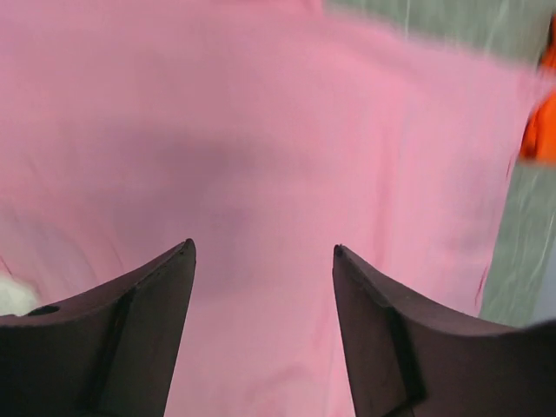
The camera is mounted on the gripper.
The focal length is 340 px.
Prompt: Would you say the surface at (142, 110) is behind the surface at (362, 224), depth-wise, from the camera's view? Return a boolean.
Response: false

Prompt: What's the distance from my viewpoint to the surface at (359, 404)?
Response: 10.2 centimetres

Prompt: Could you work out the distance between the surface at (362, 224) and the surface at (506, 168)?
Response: 28.1 centimetres

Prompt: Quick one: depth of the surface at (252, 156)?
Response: 26.9 centimetres

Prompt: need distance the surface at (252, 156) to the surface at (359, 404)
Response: 20.0 centimetres

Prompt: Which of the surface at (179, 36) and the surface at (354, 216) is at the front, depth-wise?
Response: the surface at (179, 36)

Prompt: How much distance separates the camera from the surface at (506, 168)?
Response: 48.0 centimetres

